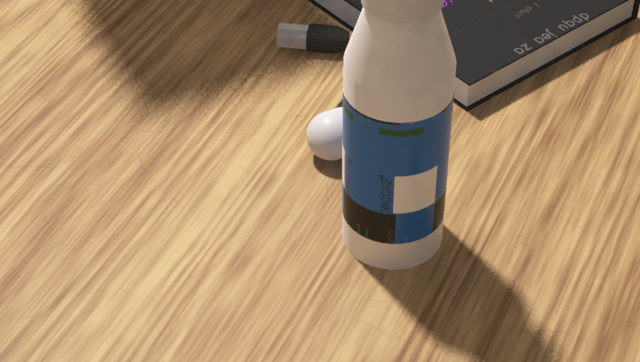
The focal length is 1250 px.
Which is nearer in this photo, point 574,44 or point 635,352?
point 635,352

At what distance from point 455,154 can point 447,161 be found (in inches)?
2.96

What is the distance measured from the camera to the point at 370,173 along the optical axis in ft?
1.580

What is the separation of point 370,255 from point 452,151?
82 millimetres

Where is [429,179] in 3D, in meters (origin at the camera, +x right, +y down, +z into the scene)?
(0.043, 0.000, 0.486)

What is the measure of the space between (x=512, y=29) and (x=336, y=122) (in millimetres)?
116

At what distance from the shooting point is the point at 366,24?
0.449 meters

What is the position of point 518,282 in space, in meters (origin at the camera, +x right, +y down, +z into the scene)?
(0.081, 0.041, 0.508)

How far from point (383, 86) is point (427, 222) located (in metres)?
0.073

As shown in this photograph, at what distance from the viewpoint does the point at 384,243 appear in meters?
0.504

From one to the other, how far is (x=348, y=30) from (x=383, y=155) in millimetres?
179

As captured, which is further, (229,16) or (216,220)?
(229,16)

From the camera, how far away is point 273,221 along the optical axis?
0.536m

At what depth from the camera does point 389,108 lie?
45.7 cm

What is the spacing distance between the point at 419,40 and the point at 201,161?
0.507 ft

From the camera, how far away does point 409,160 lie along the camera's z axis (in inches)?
18.66

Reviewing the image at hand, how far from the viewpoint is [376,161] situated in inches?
18.75

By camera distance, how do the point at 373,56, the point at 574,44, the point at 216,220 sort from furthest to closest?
the point at 574,44
the point at 216,220
the point at 373,56

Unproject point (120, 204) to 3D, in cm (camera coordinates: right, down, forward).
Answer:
(-8.7, 1.0, 54.4)

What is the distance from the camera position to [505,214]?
0.538 m

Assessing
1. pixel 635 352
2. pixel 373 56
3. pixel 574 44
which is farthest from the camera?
pixel 574 44

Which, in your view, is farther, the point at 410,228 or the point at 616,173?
the point at 616,173

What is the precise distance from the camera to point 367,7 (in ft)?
1.455
